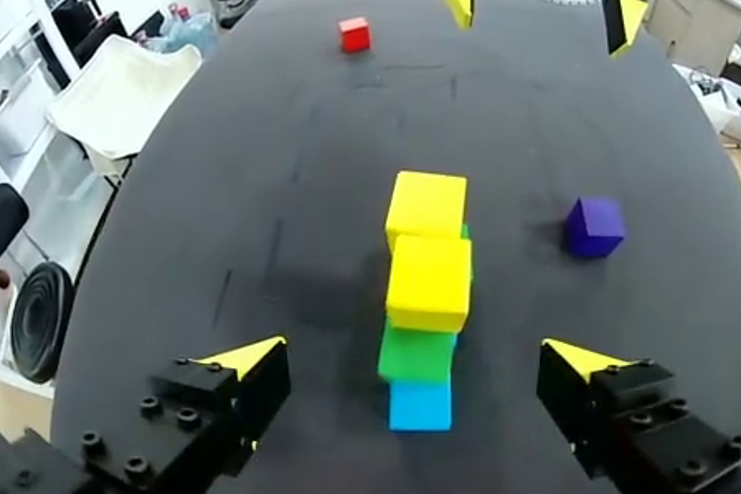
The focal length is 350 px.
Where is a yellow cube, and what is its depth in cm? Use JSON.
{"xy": [426, 299], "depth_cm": 12.5}
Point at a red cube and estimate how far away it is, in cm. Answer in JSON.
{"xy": [353, 28], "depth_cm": 34.9}
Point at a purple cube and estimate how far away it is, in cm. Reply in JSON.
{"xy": [596, 233], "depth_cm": 20.3}
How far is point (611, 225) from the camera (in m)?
0.205
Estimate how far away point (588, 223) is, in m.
0.207
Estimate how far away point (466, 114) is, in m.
0.306
